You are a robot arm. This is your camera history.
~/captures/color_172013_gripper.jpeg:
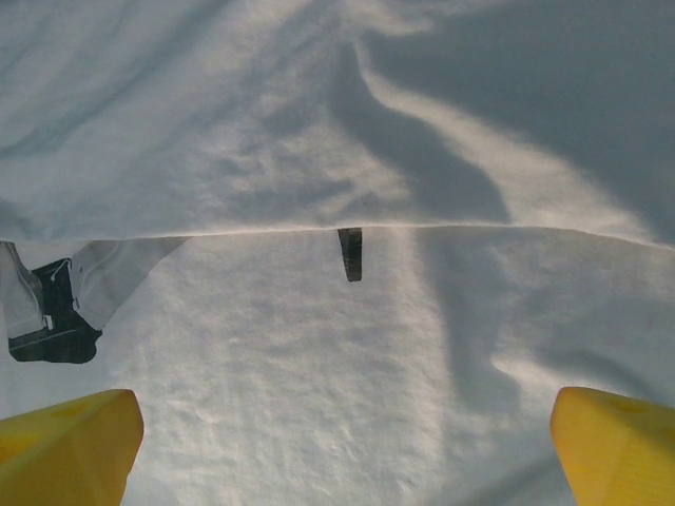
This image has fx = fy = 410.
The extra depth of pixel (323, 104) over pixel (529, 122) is 2.5 centimetres.
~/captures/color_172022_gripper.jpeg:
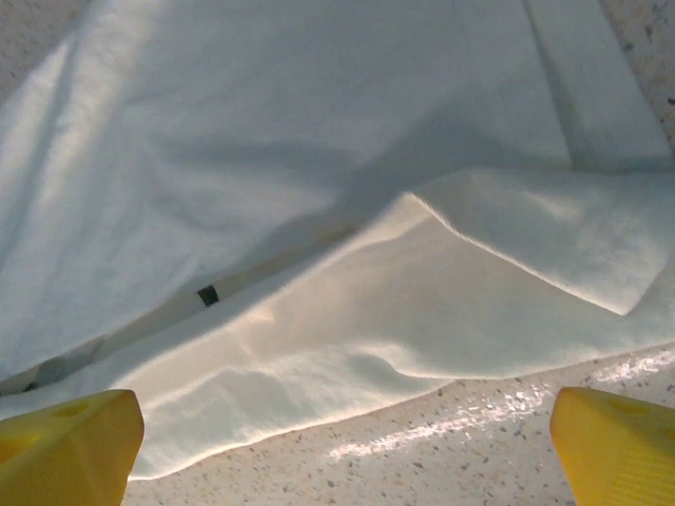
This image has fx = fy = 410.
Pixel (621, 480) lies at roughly 7.2 centimetres from the camera.
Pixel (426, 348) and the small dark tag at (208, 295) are 11.6 centimetres apart.
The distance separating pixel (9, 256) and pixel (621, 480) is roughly 33.2 centimetres.
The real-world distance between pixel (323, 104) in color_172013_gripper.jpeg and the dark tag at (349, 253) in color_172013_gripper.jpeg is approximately 6.6 centimetres.
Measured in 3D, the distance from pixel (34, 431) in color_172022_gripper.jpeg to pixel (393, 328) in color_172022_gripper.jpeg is 12.5 centimetres.
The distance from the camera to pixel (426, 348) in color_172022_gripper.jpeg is 16.3 centimetres.
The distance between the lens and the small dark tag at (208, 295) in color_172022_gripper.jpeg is 21.4 centimetres.
